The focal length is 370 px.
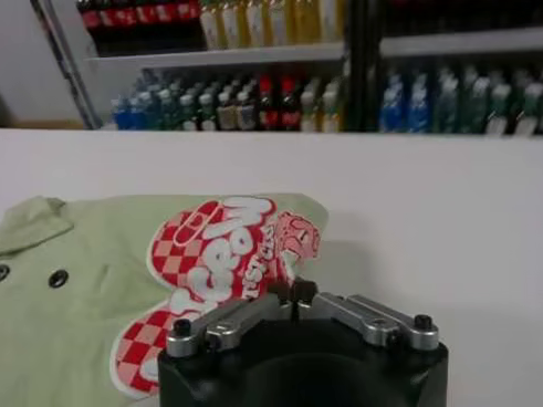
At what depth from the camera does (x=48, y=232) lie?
12.43 inches

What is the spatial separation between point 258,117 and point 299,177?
92.2 cm

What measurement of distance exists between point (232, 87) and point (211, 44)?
0.187 m

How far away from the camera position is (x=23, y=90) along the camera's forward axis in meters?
2.261

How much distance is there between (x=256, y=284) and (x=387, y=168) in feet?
0.654

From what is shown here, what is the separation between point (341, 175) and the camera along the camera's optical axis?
36.9cm

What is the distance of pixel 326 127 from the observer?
1193 millimetres

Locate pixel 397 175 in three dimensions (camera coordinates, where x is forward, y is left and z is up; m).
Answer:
(0.357, -0.124, 0.028)

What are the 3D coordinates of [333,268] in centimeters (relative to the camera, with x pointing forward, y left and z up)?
(27.4, -4.7, -4.9)

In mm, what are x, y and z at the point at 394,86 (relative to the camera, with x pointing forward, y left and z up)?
(1128, -382, 362)

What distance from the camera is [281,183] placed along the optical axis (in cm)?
37.1

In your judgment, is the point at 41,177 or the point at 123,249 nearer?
the point at 123,249

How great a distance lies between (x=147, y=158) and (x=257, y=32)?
0.804 meters

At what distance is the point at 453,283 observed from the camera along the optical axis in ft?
0.810

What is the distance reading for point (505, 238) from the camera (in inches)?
10.76

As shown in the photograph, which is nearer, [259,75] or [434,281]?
[434,281]

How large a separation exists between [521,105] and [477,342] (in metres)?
1.033

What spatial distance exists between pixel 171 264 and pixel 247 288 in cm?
6.2

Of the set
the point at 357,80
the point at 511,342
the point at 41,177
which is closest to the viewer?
the point at 511,342

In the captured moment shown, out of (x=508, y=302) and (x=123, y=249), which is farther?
(x=123, y=249)

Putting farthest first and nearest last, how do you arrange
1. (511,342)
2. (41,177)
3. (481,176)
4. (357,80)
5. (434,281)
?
(357,80) > (41,177) > (481,176) > (434,281) > (511,342)

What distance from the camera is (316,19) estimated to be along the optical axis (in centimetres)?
104.0

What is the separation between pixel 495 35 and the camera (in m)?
0.903
